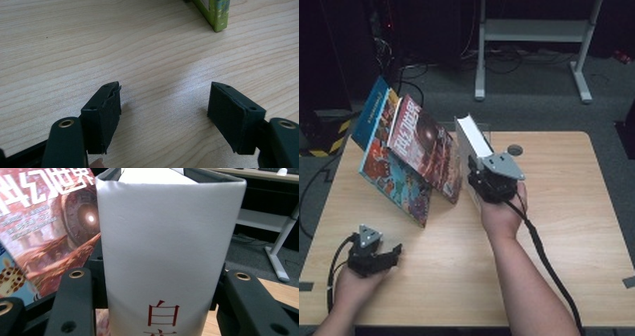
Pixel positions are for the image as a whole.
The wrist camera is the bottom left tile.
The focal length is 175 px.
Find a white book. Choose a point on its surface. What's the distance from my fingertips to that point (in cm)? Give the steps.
Where the fingertips would meet: at (148, 253), depth ≈ 11.2 cm
White book: at (165, 256), depth ≈ 5.8 cm
Ahead = object depth - fingertip depth = 5.8 - 11.2 = -5.4 cm
Right of the fingertips ≈ 0.2 cm
Down from the fingertips ≈ -0.3 cm
Straight-line distance = sqrt(ahead^2 + right^2 + down^2) = sqrt((-5.4)^2 + 0.2^2 + (-0.3)^2) = 5.4 cm
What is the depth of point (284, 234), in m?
1.471
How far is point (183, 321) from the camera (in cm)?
7.2
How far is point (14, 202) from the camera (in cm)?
19.7
